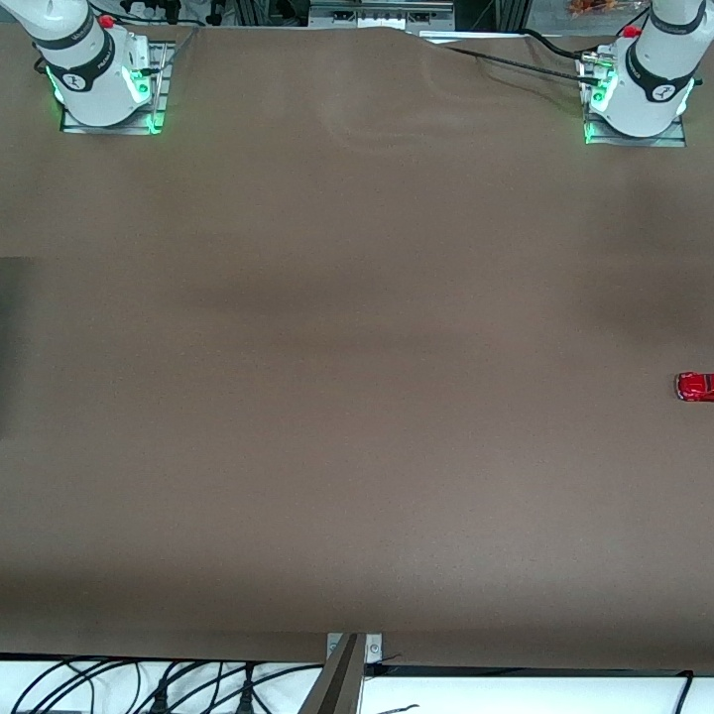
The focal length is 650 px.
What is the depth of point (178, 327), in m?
1.122
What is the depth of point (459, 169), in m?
1.221
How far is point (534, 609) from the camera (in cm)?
97.7
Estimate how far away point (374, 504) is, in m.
1.027
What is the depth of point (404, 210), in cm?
119.2
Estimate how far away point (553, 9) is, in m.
2.185
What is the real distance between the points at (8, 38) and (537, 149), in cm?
109.3
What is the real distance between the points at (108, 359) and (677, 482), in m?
0.962
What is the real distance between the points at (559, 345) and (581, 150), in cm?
40.3
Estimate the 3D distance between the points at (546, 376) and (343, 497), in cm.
39.5
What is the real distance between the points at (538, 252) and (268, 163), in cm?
53.3
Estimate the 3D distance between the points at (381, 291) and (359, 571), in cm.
47.3
